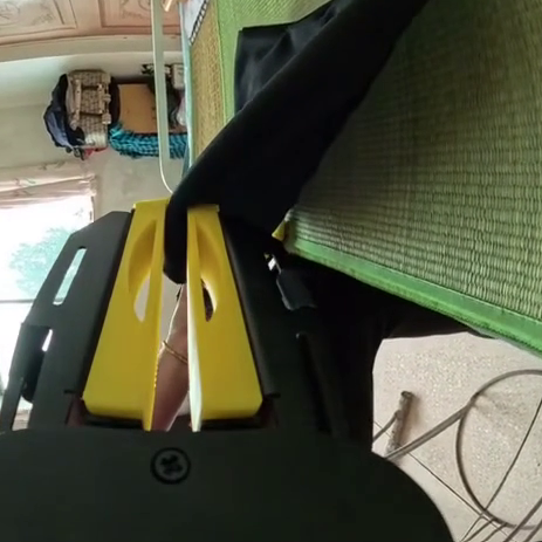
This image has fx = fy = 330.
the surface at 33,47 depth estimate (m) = 1.776
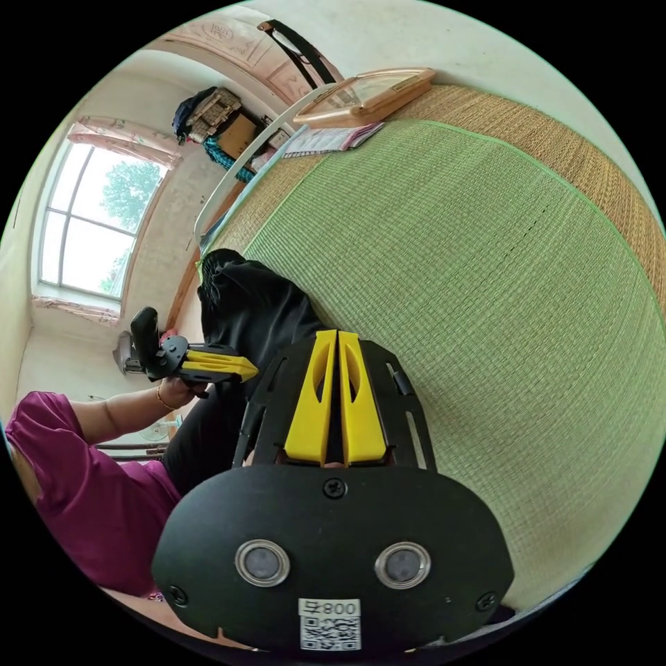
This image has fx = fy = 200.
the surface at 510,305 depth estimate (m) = 0.175
